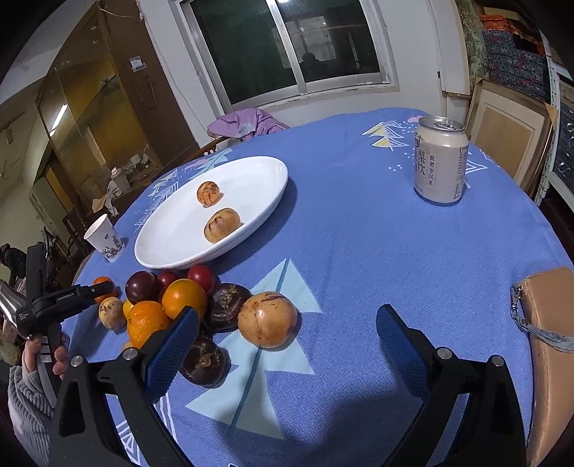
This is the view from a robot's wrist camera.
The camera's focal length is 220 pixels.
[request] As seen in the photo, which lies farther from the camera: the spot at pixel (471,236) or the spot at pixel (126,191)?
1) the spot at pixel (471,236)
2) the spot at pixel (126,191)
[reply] 2
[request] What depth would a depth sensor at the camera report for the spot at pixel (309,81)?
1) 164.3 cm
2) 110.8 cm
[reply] 2
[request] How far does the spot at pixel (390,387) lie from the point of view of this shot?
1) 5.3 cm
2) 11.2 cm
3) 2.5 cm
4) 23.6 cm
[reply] 2
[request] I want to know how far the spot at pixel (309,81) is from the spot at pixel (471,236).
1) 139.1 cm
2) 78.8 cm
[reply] 1
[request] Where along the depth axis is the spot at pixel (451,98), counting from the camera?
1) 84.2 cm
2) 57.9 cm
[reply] 1
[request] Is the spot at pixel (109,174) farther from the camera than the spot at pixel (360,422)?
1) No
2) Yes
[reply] 2
